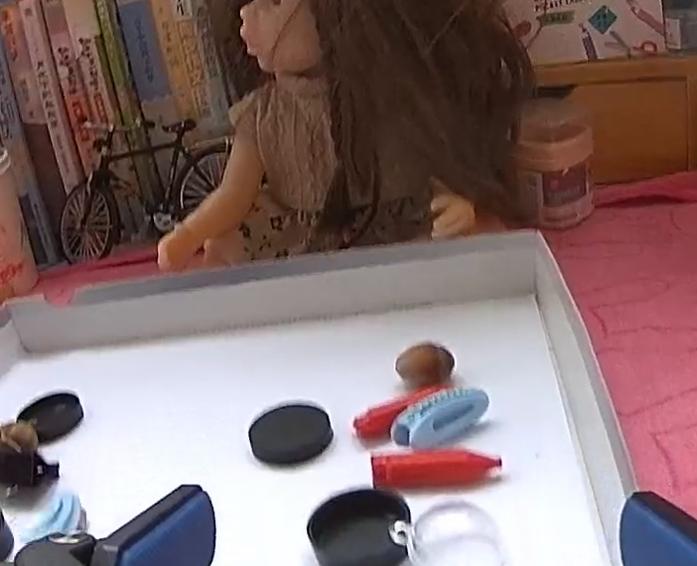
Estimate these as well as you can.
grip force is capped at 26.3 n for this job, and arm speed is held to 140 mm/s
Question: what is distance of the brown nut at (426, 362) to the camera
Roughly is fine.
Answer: 306 mm

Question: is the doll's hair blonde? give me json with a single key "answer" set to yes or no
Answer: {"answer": "no"}

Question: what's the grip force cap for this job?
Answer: the grip force is capped at 26.3 n.

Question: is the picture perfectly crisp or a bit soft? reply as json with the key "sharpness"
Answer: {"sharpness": "a bit soft"}

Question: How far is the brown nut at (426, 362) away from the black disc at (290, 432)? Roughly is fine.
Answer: 64 mm

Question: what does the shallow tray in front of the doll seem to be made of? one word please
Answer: cardboard

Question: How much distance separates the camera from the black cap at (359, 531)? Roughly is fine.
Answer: 228 mm

